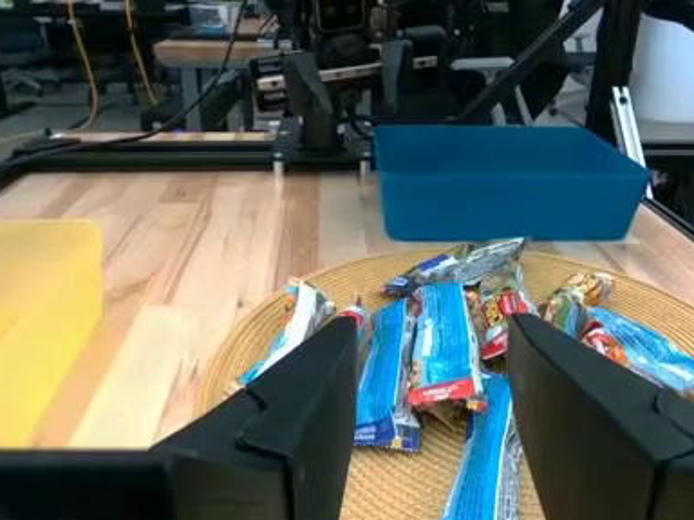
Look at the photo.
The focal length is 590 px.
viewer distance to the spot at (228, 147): 77.2 centimeters
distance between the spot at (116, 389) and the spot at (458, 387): 20.8 centimeters
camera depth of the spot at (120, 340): 41.4 centimeters
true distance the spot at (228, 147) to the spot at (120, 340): 41.1 centimeters
